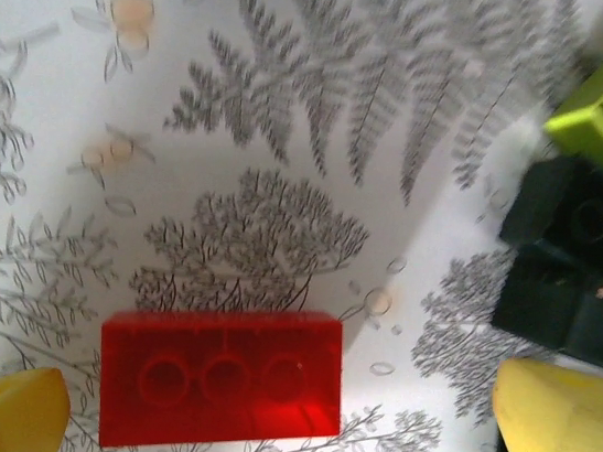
1. Assuming the lens faces south, is the red brick located at x=219, y=377 east or west of the green brick located at x=593, y=117?
[A] east
[B] west
A
2. If the red brick located at x=219, y=377 were nudged slightly to the left from the camera's view, would the red brick located at x=219, y=377 and the green brick located at x=593, y=117 end up further apart or closer together?
[A] closer together
[B] further apart
B
3. Suppose you tipped the photo onto its side so its top edge faced right. Which of the red brick located at x=219, y=377 or the green brick located at x=593, y=117 would sit nearer the right edge?
[A] the green brick
[B] the red brick
A
